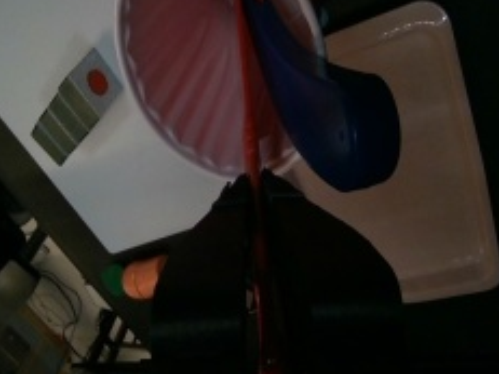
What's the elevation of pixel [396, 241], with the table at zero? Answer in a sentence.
Its height is 0.0 inches.
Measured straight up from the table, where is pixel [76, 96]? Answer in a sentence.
Its height is 1.4 inches.
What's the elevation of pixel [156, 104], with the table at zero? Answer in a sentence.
It's 3.8 inches up.
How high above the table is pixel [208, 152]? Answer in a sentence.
Its height is 3.8 inches.
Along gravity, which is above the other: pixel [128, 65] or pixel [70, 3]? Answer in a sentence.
Pixel [128, 65] is higher.
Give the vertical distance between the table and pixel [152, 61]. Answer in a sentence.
Its height is 3.5 inches.
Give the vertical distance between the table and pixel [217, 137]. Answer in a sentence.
Its height is 3.5 inches.
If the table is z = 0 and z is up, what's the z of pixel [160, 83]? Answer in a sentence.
It's 3.5 inches up.
